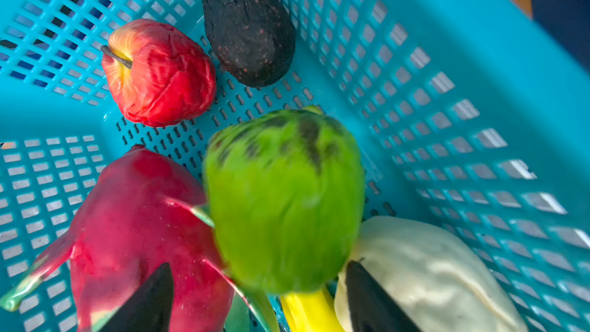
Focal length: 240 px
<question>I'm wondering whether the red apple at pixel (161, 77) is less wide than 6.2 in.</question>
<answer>Yes</answer>
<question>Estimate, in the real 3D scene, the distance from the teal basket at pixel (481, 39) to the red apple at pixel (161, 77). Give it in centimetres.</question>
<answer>Approximately 14.5 cm</answer>
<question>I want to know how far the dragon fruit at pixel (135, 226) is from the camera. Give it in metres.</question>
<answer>Approximately 0.120 m</answer>
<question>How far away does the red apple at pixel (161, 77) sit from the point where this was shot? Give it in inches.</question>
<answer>Approximately 5.8 in</answer>
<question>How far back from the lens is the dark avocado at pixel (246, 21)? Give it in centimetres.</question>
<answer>Approximately 13.9 cm</answer>
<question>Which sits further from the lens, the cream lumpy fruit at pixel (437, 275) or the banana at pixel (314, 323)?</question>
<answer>The banana</answer>
